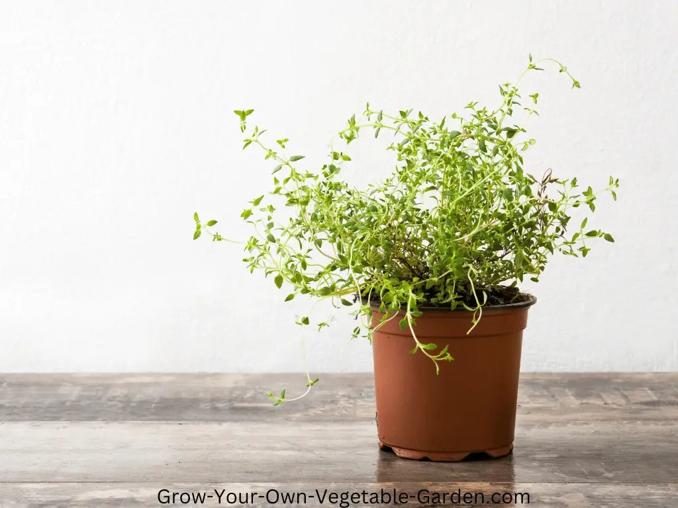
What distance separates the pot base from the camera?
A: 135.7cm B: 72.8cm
B: 72.8cm
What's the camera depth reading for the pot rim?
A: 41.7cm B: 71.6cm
B: 71.6cm
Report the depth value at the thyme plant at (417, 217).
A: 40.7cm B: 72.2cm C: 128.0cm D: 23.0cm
B: 72.2cm
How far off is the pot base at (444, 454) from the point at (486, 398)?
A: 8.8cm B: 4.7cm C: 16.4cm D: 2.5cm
B: 4.7cm
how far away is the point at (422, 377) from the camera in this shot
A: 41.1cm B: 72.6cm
B: 72.6cm
